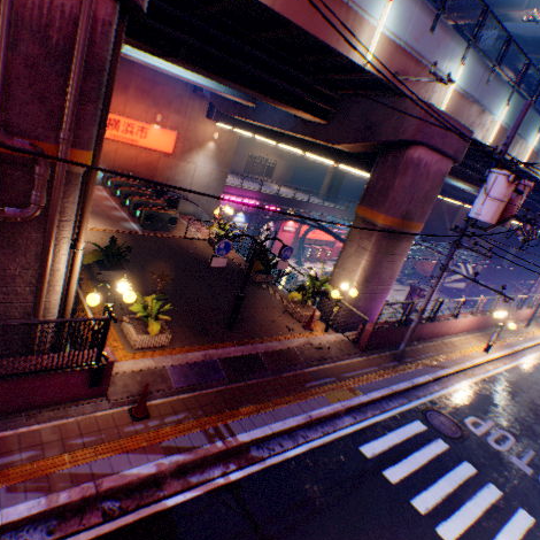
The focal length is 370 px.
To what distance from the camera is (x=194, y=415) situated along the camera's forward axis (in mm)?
8780

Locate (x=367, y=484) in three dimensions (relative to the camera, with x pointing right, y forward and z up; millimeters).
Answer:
(2232, 9077, -4983)

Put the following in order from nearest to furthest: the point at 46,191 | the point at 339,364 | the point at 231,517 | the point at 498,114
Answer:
the point at 46,191 → the point at 231,517 → the point at 339,364 → the point at 498,114

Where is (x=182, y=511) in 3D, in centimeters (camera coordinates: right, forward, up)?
(-163, 689, -438)

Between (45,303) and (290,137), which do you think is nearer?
(45,303)

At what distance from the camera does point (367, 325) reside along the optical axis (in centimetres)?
1467

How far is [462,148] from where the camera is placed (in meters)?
15.2

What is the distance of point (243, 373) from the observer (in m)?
10.7

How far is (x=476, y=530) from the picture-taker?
9023 millimetres

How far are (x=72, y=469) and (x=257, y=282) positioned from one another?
37.4 feet

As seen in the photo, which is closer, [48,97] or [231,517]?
[48,97]

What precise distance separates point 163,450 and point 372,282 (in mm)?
11195

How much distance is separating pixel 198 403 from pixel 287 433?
241 centimetres

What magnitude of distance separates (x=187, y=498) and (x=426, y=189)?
536 inches

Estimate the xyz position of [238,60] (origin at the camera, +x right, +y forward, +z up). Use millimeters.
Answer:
(-1118, 12205, 7242)

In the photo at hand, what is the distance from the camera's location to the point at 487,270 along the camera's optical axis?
52.7m

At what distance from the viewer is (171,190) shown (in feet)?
88.7

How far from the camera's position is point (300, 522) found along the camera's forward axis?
7.58 metres

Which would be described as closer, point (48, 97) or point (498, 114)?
point (48, 97)

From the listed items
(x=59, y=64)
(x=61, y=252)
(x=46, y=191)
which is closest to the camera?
(x=59, y=64)

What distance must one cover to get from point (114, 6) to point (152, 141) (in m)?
19.3

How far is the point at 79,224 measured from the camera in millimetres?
8090

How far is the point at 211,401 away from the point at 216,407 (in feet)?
0.68
